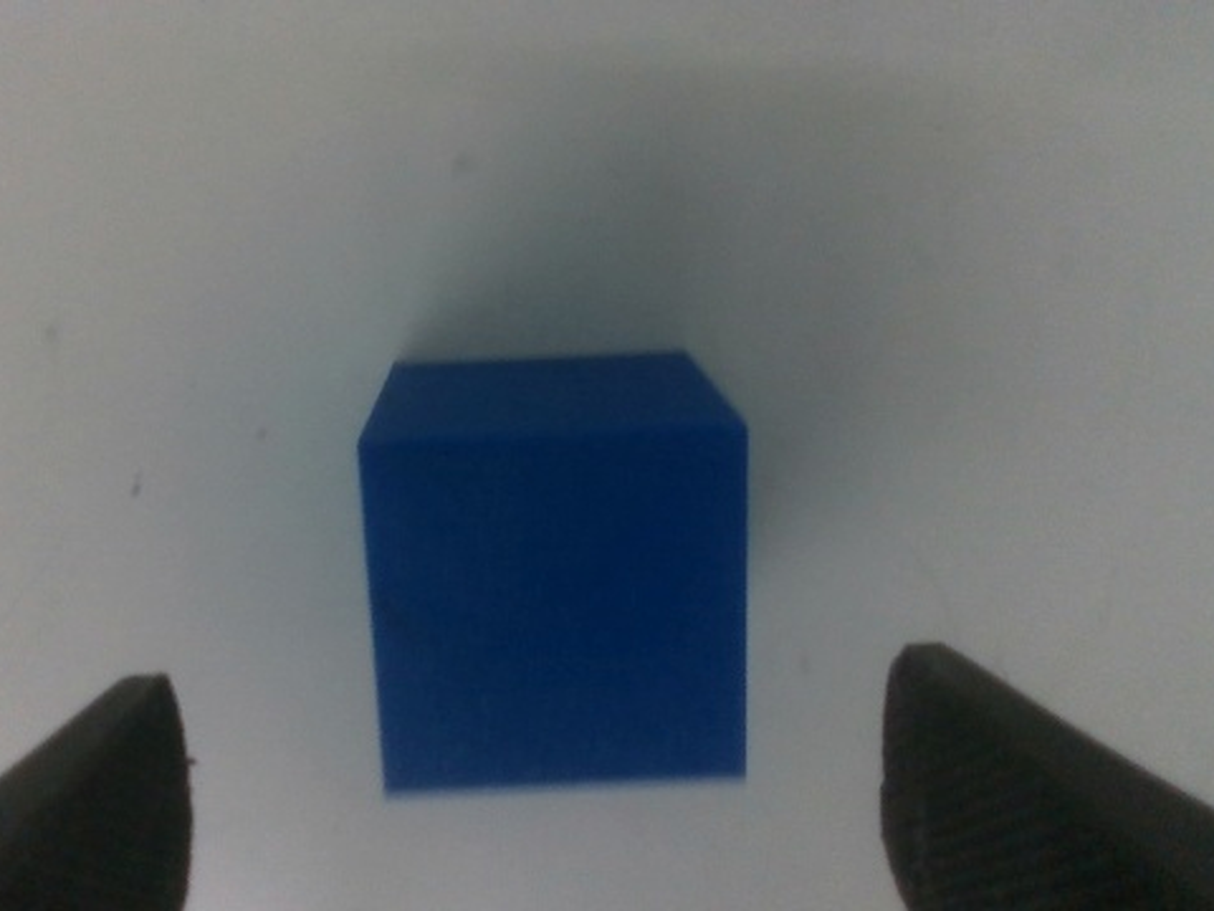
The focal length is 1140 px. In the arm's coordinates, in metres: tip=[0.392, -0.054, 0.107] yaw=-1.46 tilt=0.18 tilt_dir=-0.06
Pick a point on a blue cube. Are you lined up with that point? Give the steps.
Blue cube: pixel (550, 466)
Going straight down, the gripper lands at: (542, 641)
Offset right in the picture ≈ 0.001 m
Offset up in the picture ≈ 0.022 m
Picture right, in the arm's axes = (cos(yaw), sin(yaw)) = (cos(-1.46), sin(-1.46)) = (0.111, -0.994)
Picture up, in the arm's axes = (-sin(yaw), cos(yaw)) = (0.994, 0.111)
Move = offset right × picture right + offset up × picture up = 0.001 × (0.111, -0.994) + 0.022 × (0.994, 0.111) = (0.022, 0.001) m
Target = tip + move = (0.392, -0.054) + (0.022, 0.001) = (0.414, -0.053) m
Length of the move = √(0.022² + 0.001²) = 0.022 m
Lined up (within 0.02 m)? 0.022 ≥ 0.02, so no
